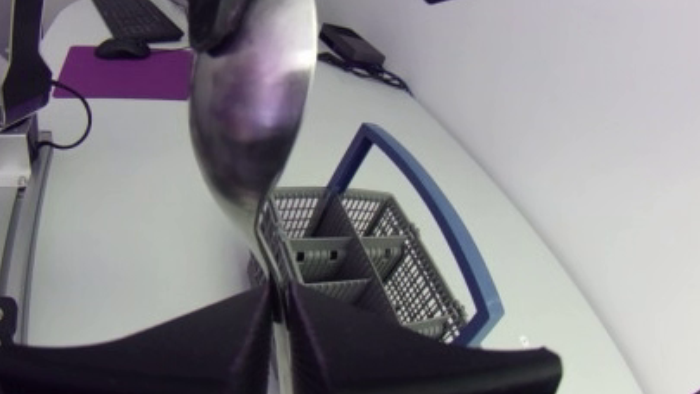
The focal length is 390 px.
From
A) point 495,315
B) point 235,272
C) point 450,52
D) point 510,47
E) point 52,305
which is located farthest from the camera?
point 450,52

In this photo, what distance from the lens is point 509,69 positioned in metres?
0.843

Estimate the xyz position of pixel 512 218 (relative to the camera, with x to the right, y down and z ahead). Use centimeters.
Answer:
(34.9, 4.6, 79.0)

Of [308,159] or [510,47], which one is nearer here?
[308,159]

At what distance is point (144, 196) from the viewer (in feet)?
1.486

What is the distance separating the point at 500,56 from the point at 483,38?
0.073 meters

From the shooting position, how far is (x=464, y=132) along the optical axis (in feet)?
3.203

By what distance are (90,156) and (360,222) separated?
382mm

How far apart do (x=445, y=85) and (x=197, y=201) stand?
0.768m

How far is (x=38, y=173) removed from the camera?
0.358 m

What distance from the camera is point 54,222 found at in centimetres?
36.1

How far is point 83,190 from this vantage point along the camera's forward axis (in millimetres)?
413

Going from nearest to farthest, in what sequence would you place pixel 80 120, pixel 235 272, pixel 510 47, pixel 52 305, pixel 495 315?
pixel 495 315 < pixel 52 305 < pixel 235 272 < pixel 80 120 < pixel 510 47

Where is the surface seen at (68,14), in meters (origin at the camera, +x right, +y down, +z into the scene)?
(-0.760, -0.516, 0.795)

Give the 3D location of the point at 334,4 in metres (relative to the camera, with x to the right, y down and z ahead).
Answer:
(-0.041, -0.778, 1.459)

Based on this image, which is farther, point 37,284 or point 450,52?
point 450,52

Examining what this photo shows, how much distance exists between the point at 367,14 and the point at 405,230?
1093 millimetres

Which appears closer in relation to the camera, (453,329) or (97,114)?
(453,329)

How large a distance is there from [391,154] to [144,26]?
83.2 cm

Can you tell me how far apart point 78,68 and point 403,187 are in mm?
679

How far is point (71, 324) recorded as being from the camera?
0.291m

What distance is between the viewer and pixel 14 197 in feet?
1.027

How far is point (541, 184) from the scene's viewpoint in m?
0.793
